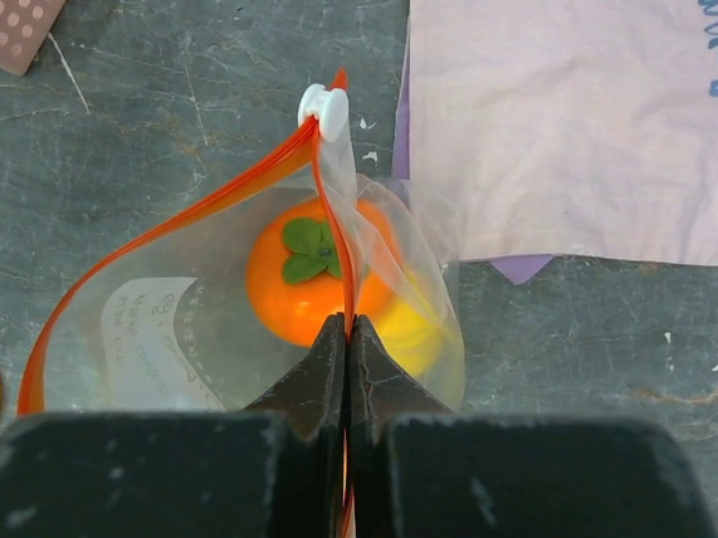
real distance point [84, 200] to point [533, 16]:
35 cm.
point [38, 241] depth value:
35 cm.
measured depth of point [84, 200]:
35 cm.
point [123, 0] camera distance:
35 cm.
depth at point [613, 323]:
38 cm.
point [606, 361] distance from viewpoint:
37 cm.
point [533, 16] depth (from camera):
35 cm.
